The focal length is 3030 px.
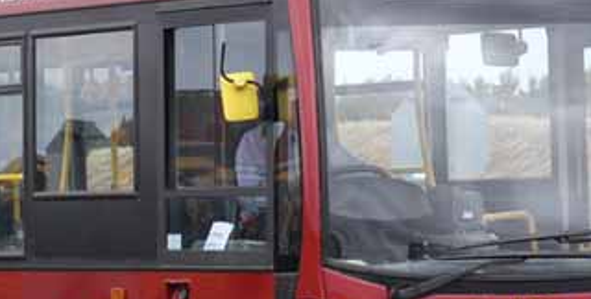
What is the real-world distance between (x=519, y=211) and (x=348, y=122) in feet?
3.19

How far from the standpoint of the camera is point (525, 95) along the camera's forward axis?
15221 millimetres

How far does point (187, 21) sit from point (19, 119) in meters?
1.75

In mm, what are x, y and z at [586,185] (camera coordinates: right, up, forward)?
(1450, -180, 15206)

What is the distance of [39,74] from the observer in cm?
1708

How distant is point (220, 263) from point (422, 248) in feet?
3.93

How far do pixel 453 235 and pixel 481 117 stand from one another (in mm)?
648

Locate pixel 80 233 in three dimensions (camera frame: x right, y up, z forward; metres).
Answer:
(-1.18, -0.46, 16.57)

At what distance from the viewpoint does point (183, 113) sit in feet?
52.1

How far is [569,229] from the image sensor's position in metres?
15.1

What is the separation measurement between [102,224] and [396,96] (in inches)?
86.1

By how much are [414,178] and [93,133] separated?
7.83 feet

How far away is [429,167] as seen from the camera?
15.0 metres

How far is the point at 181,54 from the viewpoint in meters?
15.9

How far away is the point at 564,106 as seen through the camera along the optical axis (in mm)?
15339

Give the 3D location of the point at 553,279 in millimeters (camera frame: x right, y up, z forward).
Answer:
(1265, -640, 14965)

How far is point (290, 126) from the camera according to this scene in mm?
14876

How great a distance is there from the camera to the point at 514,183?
49.4ft
